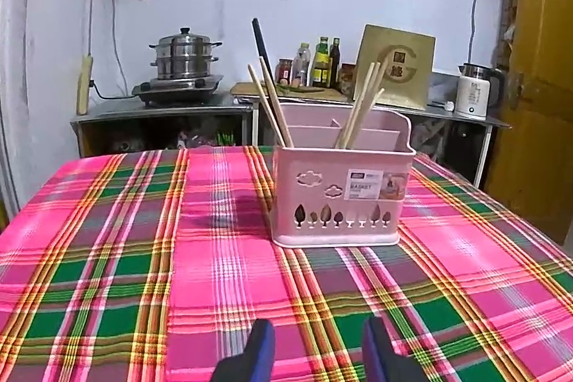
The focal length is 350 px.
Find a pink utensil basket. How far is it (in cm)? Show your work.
Pixel: (335, 197)
Endpoints: (273, 174), (408, 181)
Size in pixels = √((408 − 273)² + (181 − 174)²) = 135 px
Physical size ≈ 14.2 cm
Depth = focal length × physical size / size in pixels = 350 × 14.2 / 135 = 36.8 cm
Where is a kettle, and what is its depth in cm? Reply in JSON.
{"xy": [475, 91], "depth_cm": 127.4}
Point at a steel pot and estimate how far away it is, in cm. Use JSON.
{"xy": [185, 54], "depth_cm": 120.3}
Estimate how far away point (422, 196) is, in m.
0.541
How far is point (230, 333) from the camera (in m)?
0.263
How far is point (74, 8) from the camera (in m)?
0.875
